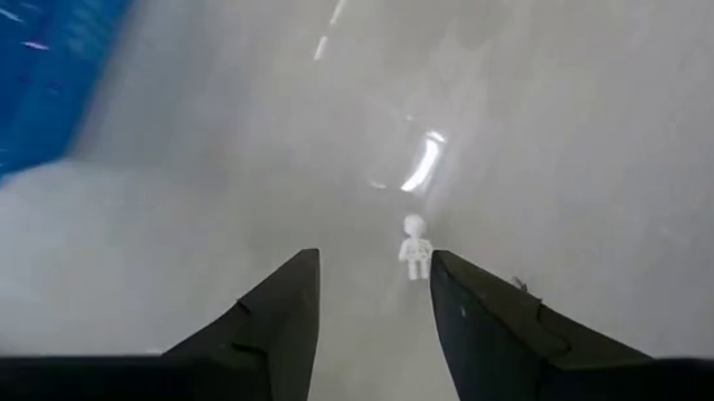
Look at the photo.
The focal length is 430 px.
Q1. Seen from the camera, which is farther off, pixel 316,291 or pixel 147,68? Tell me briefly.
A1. Pixel 147,68 is deeper.

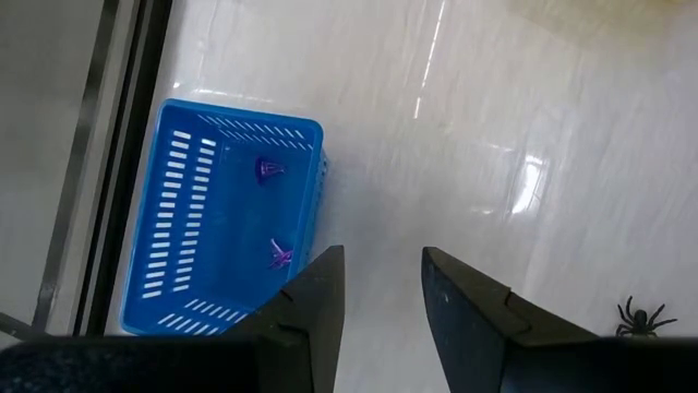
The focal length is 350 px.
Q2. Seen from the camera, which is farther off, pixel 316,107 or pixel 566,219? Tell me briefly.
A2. Pixel 316,107 is deeper.

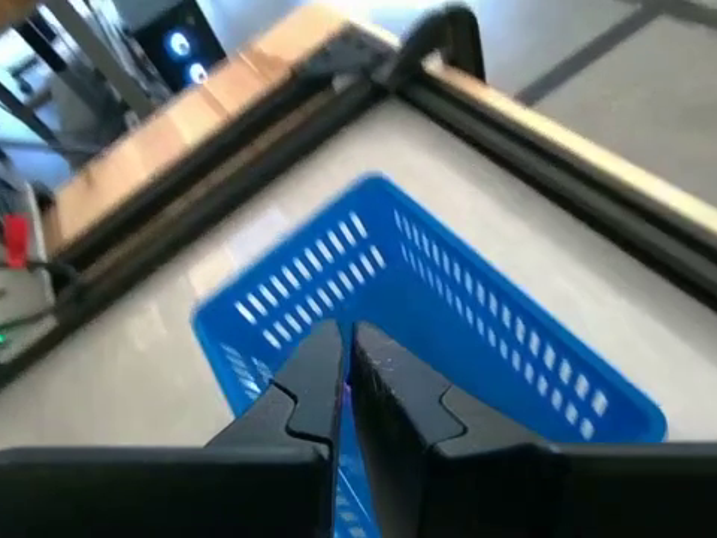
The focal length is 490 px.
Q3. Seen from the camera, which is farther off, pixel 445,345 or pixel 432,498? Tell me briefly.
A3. Pixel 445,345 is deeper.

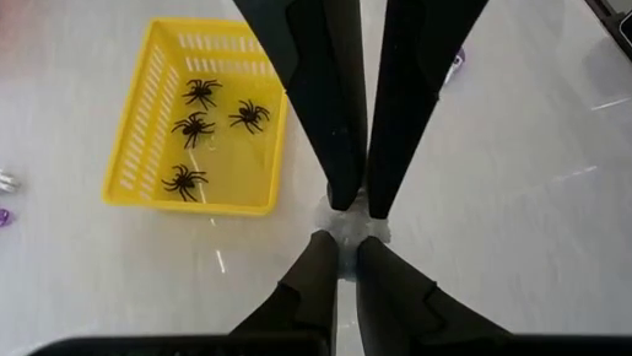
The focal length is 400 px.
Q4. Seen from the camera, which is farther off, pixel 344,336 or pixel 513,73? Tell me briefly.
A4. Pixel 513,73 is deeper.

